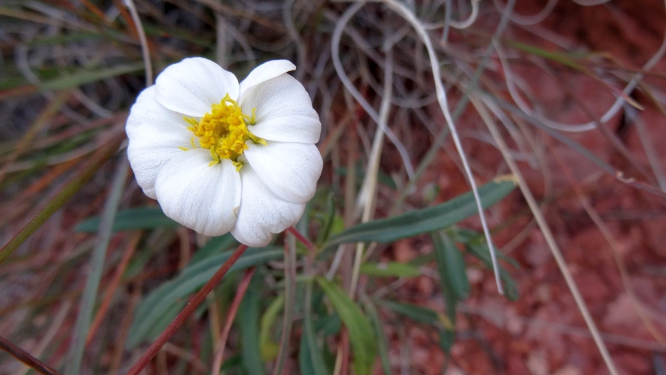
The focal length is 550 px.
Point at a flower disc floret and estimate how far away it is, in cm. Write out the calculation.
Pixel: (224, 131)
Opposite edges: (185, 120), (265, 141)
Apparent span = √((265 - 185)² + (141 - 120)²) = 83 px
True span ≈ 1.1 cm
Depth = focal length × true span / apparent span = 550 × 1.1 / 83 = 7.3 cm
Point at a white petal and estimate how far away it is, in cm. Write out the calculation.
Pixel: (200, 192)
Opposite edges: (164, 165), (235, 221)
Apparent span = √((235 - 164)² + (221 - 165)²) = 90 px
True span ≈ 1.2 cm
Depth = focal length × true span / apparent span = 550 × 1.2 / 90 = 7.3 cm
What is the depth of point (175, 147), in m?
0.077
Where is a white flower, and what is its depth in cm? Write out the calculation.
Pixel: (227, 148)
Opposite edges: (131, 109), (315, 185)
Apparent span = √((315 - 131)² + (185 - 109)²) = 199 px
True span ≈ 2.7 cm
Depth = focal length × true span / apparent span = 550 × 2.7 / 199 = 7.5 cm
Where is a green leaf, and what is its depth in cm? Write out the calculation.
Pixel: (426, 216)
Opposite edges: (326, 247), (514, 186)
Apparent span = √((514 - 326)² + (247 - 186)²) = 198 px
True span ≈ 3.3 cm
Depth = focal length × true span / apparent span = 550 × 3.3 / 198 = 9.2 cm
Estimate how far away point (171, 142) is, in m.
0.077
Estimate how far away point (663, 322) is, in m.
0.135
